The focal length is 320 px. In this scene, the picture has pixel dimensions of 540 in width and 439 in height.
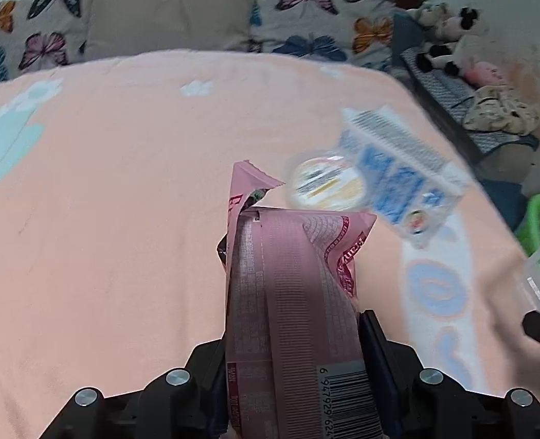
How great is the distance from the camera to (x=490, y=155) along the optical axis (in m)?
0.848

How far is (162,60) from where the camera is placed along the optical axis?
42.9 centimetres

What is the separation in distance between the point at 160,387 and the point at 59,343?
13.9 cm

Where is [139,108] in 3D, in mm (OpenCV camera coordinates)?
(-154, -130, 332)

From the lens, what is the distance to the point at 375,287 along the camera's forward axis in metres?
0.214

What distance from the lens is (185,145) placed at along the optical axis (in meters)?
0.294

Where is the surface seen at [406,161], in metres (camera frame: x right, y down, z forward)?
(0.099, -0.044, 0.216)

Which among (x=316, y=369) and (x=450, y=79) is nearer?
(x=316, y=369)

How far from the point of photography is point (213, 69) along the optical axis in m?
0.417

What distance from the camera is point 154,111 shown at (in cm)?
33.1

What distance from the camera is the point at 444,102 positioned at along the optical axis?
1.025m

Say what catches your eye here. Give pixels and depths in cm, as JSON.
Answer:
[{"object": "peach bedspread", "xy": [96, 223], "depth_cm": 22.0}, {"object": "pink snack wrapper", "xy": [292, 280], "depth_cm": 10.3}]

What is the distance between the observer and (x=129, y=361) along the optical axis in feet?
0.521

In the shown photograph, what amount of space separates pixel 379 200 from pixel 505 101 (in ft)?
3.205

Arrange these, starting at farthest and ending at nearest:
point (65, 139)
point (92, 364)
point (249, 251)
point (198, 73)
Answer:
point (198, 73), point (65, 139), point (92, 364), point (249, 251)

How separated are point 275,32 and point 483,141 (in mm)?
794

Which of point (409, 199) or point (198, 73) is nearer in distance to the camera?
point (409, 199)

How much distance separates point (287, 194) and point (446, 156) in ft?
0.774
